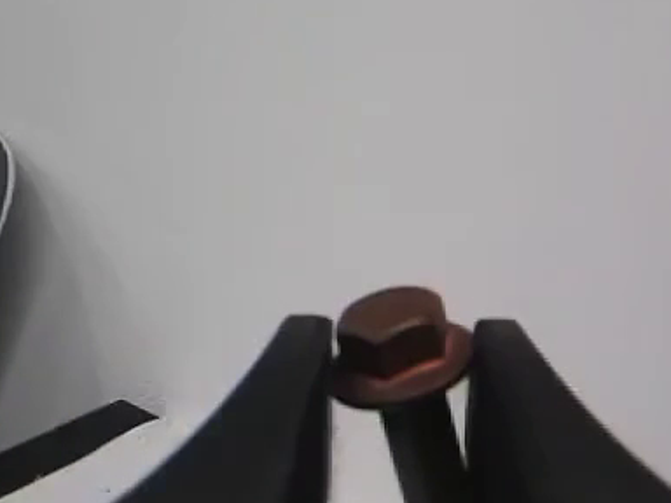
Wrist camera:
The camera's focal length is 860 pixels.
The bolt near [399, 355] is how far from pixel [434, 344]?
0.5 centimetres

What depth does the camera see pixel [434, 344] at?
11.6 centimetres

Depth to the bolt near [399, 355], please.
11.5 centimetres

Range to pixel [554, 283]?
71.5 centimetres

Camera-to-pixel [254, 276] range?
86.4 centimetres

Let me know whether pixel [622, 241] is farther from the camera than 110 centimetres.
No

